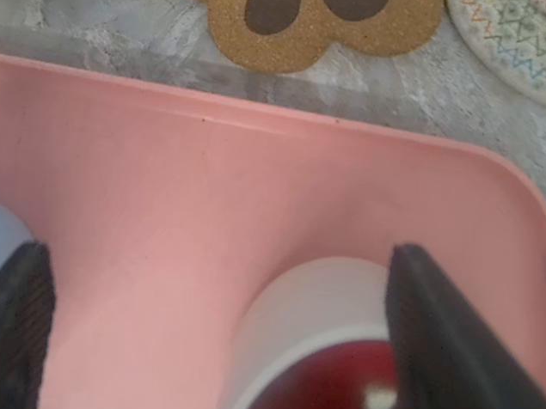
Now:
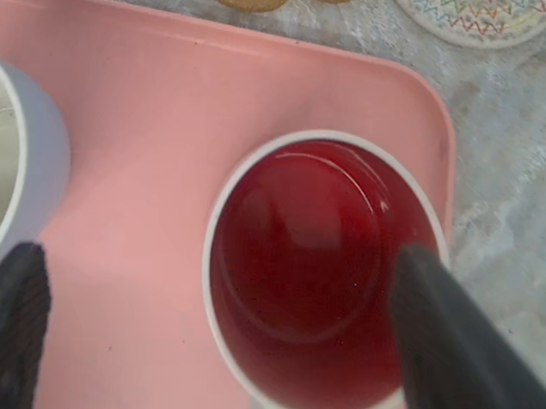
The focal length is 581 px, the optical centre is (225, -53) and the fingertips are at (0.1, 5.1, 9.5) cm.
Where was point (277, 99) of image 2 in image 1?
[312, 196]
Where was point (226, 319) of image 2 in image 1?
out of view
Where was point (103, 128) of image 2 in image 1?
[89, 236]
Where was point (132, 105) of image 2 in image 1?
[122, 208]
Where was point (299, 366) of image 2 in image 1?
out of view
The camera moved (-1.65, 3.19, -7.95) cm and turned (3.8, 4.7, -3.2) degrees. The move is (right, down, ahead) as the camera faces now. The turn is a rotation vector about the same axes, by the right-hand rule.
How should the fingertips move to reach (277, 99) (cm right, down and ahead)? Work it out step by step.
Same point in image 1: (312, 196)
Lens distortion: small
With the camera's turn undone = (312, 196) rotated by (-3.8, -4.7, 3.2) degrees = (250, 244)
Parallax in y = 244 − 99 = 145 px
Pixels from centre = 244 − (-53) = 297 px
Depth = (focal length × move down − pixels from centre × move ahead) ÷ parallax = (581 × 3.19 − 297 × (-7.95)) ÷ 145 = (1853.39 − (-2361.15)) ÷ 145 = 4214.54 ÷ 145 = 29.1 cm
Right of the camera ≈ 2.6 cm
Down from the camera ≈ 7.1 cm
From the fingertips = (right, down, depth) − fingertips = (2.6, 7.1, 29.1) − (0.1, 5.1, 9.5) = (2.5, 2.0, 19.6) cm
Between the fingers? no
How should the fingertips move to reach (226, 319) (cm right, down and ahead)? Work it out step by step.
Same point in image 1: out of view, so can't triangulate
Depth by eye ≈ 21.4 cm
Right of the camera ≈ 0.1 cm
Down from the camera ≈ 12.8 cm
From the fingertips = (right, down, depth) − fingertips = (0.1, 12.8, 21.4) − (0.1, 5.1, 9.5) = (0.0, 7.7, 11.9) cm
Between the fingers? no
